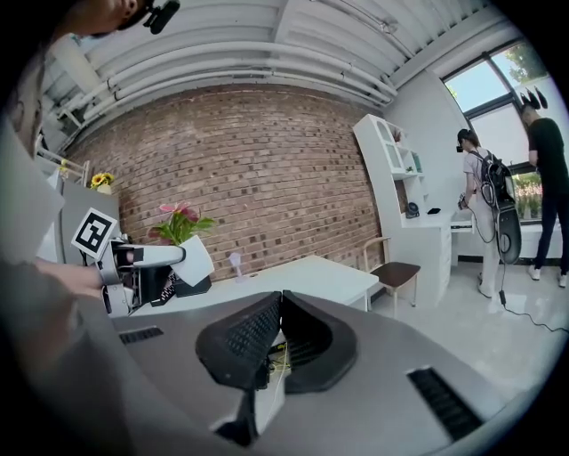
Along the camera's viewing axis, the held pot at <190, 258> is 18.9cm out.
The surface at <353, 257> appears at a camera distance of 120.8cm.
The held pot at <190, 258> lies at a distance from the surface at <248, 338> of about 18.4cm.
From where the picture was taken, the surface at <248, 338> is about 6.2cm away.
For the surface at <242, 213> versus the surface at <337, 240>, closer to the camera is the surface at <242, 213>.
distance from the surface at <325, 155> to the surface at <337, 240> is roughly 80.8cm
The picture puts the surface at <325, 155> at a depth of 117.9cm.
